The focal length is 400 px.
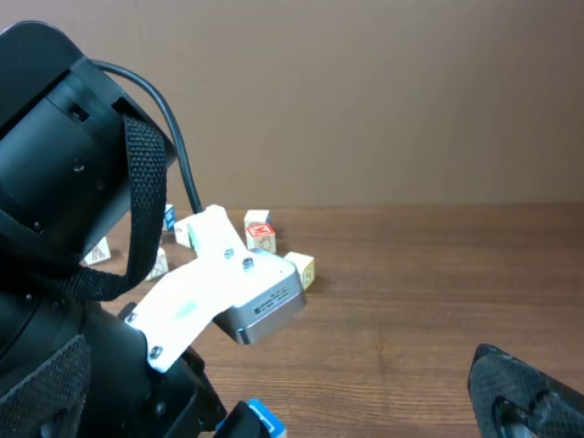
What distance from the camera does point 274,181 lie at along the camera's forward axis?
62.6 cm

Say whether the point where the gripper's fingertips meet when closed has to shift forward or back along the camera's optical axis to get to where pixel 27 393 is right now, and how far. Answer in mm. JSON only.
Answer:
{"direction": "back", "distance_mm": 24}

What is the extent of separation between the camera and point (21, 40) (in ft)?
0.382

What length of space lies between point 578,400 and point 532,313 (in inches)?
15.03

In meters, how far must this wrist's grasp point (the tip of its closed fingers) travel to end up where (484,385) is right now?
0.047

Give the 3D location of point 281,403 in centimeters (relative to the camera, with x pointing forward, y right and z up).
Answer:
(30.5, -0.8, -14.3)

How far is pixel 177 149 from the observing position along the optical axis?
165 millimetres

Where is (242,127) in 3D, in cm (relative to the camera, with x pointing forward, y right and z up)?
(58.7, -7.4, 13.7)

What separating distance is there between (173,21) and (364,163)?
1.107ft

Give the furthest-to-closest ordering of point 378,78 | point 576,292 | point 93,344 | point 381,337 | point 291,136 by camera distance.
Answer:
point 291,136, point 378,78, point 576,292, point 381,337, point 93,344

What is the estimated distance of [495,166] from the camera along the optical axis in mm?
607

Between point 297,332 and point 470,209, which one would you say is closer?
point 297,332

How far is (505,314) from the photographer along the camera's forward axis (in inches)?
15.43

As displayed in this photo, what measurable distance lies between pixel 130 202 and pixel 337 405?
0.782 ft

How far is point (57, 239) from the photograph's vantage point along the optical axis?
129mm

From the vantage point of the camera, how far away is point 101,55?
21.40 inches

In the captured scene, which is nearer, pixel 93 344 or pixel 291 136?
pixel 93 344

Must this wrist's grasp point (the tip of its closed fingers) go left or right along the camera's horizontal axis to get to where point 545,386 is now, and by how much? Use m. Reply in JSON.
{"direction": "right", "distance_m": 0.049}

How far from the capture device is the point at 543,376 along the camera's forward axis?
0.075 meters

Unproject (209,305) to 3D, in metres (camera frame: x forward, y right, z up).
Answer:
(0.176, -0.037, -0.039)

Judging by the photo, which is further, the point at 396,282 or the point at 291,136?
the point at 291,136

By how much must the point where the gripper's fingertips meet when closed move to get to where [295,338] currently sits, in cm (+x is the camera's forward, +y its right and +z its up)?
(27.3, 0.6, -7.7)

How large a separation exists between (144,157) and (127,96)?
0.069 ft

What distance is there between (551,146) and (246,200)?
0.468m

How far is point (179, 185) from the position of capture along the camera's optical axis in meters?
0.630

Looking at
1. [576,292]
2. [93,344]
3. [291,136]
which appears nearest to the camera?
[93,344]

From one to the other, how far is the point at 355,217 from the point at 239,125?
0.731 feet
